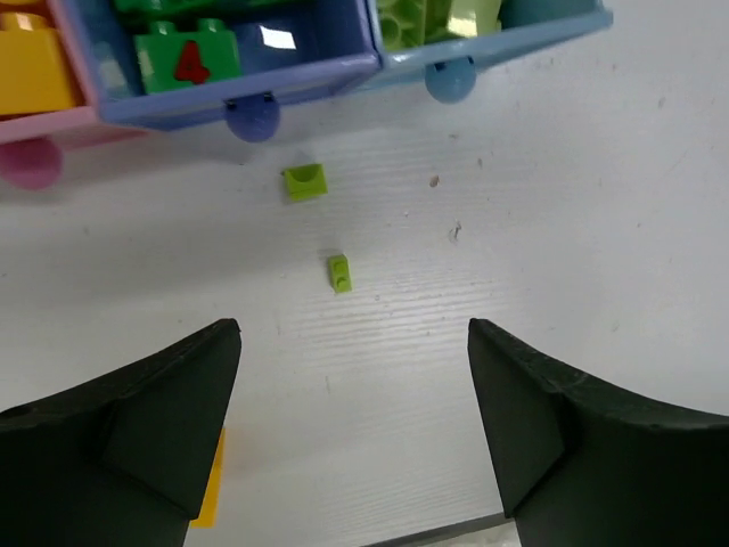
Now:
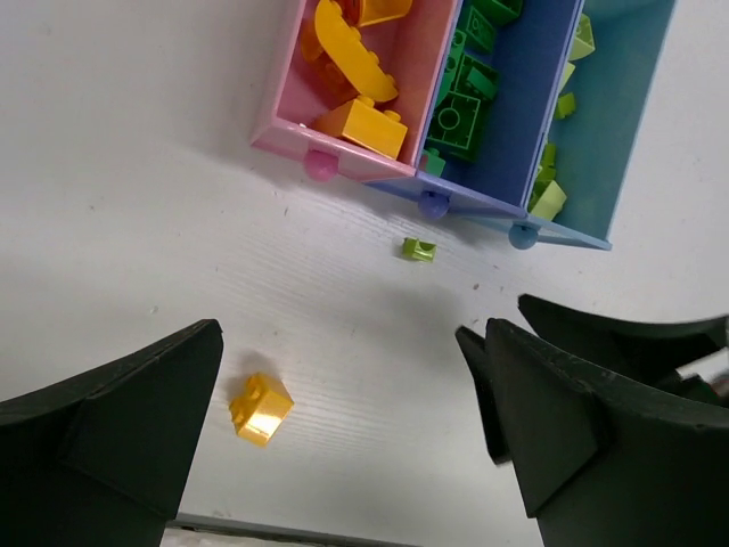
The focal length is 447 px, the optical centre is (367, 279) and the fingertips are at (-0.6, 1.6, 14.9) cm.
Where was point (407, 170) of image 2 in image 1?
[90, 118]
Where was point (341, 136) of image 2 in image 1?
out of view
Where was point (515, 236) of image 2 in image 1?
[435, 84]
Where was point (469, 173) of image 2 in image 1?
[318, 16]
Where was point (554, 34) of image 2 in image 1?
out of view
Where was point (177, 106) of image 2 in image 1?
out of view
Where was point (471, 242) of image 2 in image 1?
[390, 121]
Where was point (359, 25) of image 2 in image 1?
out of view
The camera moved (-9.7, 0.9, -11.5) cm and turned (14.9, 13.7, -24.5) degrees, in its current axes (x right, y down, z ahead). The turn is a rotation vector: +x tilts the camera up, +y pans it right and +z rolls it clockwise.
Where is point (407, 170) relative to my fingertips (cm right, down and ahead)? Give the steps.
Same point in image 1: (90, 118)
Lens distortion: small
Without the rotation = (90, 118) rotated by (-14.9, -13.7, 24.5) degrees = (37, 94)
Disparity in x = 37 - 407 = -370 px
Pixels from centre = 37 - 367 = -330 px
Depth = (focal length * move right - pixels from centre * move ahead) / disparity = (447 * (-9.7) - (-330) * (-11.5)) / (-370) = (-4335.9 - 3795) / (-370) = -8130.9 / (-370) = 22.0 cm
Right of the camera = (x - centre x) * depth / focal length = (407 - 367) * 22.0 / 447 = 2.0 cm
Down from the camera = (y - centre y) * depth / focal length = (170 - 279) * 22.0 / 447 = -5.4 cm
From the fingertips = (right, down, depth) - fingertips = (2.0, -5.4, 22.0) - (-0.6, 1.6, 14.9) = (2.6, -7.0, 7.1) cm
Is that point where the fingertips would close? no
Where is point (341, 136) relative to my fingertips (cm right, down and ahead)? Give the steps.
Same point in image 1: out of view, so can't triangulate
Estimated depth ~ 21.4 cm
Right of the camera = (x - centre x) * depth / focal length = (341 - 367) * 21.4 / 447 = -1.2 cm
Down from the camera = (y - centre y) * depth / focal length = (136 - 279) * 21.4 / 447 = -6.8 cm
From the fingertips = (right, down, depth) - fingertips = (-1.2, -6.8, 21.4) - (-0.6, 1.6, 14.9) = (-0.6, -8.4, 6.5) cm
Is that point where the fingertips would close? no
